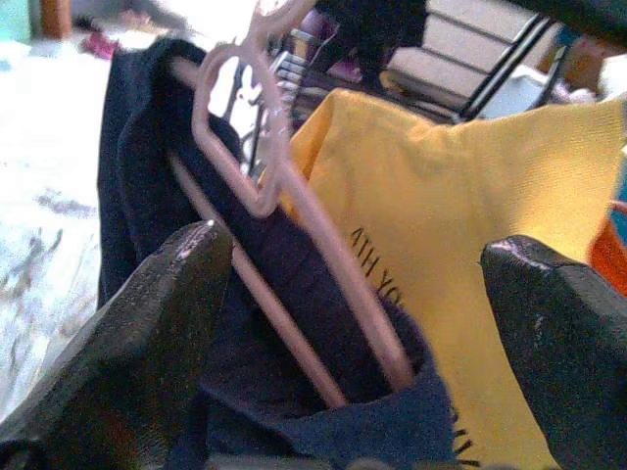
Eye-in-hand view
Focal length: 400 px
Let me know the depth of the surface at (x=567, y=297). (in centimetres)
7 centimeters
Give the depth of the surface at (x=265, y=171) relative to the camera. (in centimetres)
19 centimeters
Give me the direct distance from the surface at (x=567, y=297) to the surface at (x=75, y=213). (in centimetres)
127 centimeters
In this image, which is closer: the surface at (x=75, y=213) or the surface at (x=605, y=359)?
the surface at (x=605, y=359)
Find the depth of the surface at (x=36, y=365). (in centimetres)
81 centimeters
